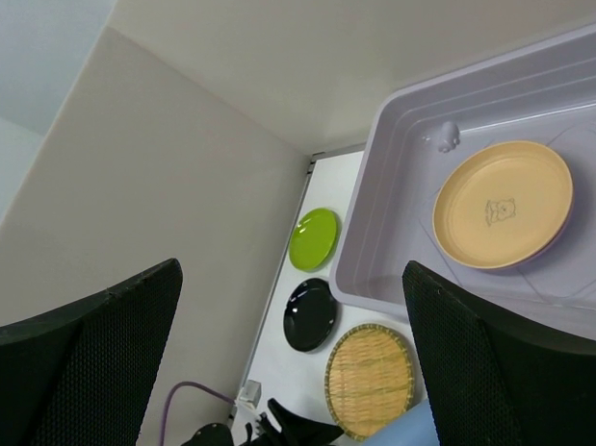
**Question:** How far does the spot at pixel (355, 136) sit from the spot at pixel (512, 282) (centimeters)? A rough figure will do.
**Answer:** 49 centimeters

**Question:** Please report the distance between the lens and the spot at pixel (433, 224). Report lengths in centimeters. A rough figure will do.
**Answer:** 60 centimeters

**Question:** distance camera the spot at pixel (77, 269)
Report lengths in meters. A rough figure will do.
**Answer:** 0.72 meters

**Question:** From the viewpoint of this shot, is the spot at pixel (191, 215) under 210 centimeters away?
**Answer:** yes

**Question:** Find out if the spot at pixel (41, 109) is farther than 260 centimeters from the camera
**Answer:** no

